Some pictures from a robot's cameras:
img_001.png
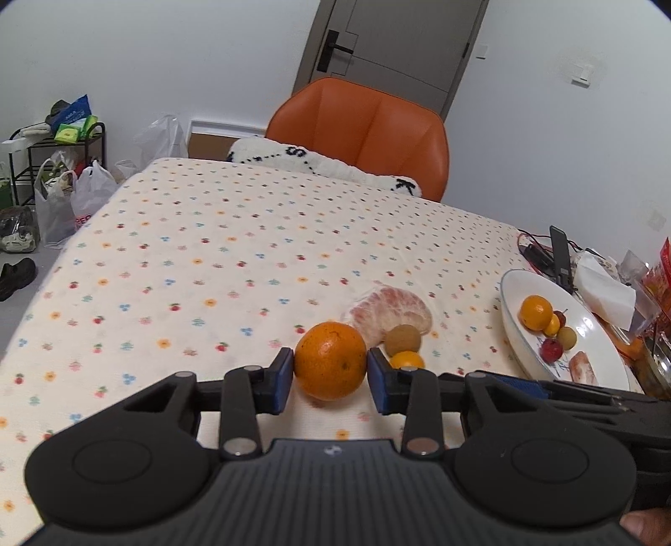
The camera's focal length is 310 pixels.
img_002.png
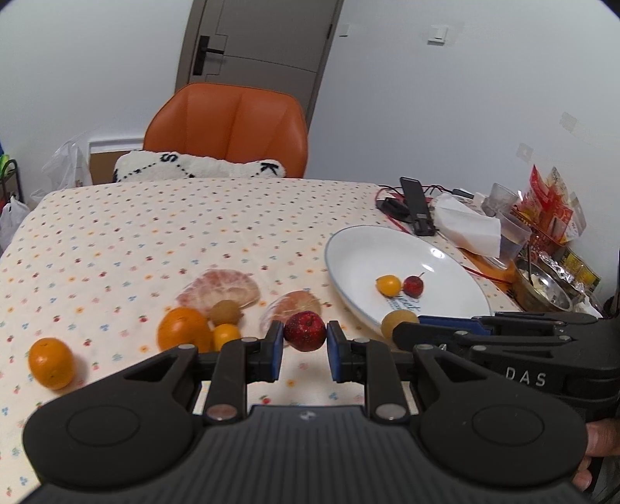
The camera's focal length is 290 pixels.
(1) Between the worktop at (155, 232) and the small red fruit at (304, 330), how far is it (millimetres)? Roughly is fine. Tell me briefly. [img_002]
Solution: roughly 264 millimetres
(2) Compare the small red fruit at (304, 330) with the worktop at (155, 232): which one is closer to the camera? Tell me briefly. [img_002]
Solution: Looks like the small red fruit.
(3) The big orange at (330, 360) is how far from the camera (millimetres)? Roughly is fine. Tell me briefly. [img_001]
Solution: The depth is 142 millimetres.
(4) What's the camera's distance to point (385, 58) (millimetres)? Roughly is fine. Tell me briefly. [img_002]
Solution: Point (385, 58) sits about 1124 millimetres away.
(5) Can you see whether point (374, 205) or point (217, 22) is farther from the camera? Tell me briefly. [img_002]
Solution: Point (217, 22), I'd say.
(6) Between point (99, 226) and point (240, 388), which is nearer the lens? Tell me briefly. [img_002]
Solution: Point (240, 388) is closest.
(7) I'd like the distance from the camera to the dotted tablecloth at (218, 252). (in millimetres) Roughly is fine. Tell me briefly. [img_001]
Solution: 253 millimetres or so.
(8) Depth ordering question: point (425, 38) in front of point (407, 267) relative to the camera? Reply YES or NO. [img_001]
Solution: NO
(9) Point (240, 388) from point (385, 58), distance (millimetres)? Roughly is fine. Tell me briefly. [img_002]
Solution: It's about 1518 millimetres.
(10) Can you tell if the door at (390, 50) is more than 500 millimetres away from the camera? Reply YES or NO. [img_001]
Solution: YES
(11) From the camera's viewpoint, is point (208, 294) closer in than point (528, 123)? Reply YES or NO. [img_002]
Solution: YES
